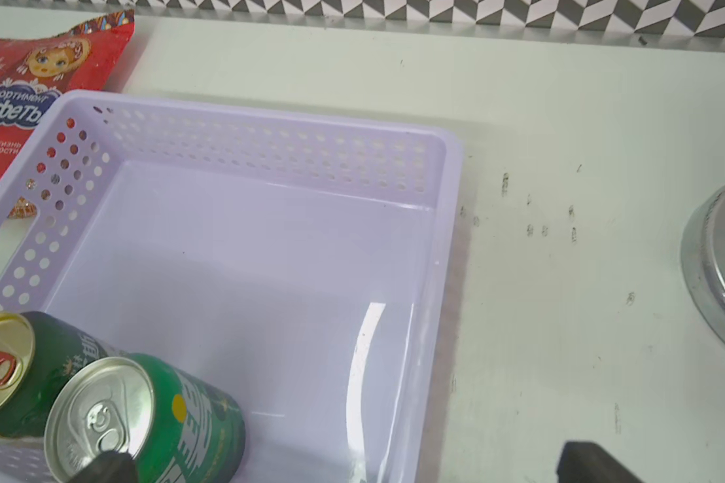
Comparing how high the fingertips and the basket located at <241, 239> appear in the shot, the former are lower.
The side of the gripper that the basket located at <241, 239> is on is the left.
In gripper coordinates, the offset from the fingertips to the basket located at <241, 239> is 6.6 centimeters left, 9.9 centimeters down and 25.7 centimeters forward.
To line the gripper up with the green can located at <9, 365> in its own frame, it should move 16.3 centimeters left and 8.3 centimeters down.
